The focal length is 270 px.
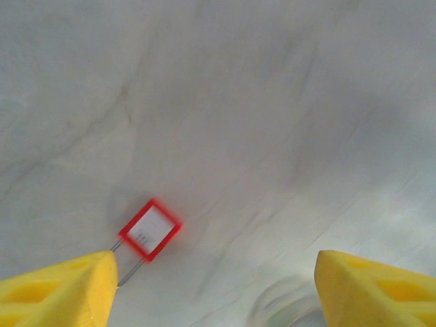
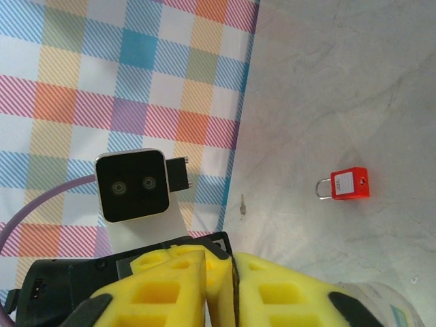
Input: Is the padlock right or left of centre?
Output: Right.
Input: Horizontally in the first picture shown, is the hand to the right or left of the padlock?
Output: Right.
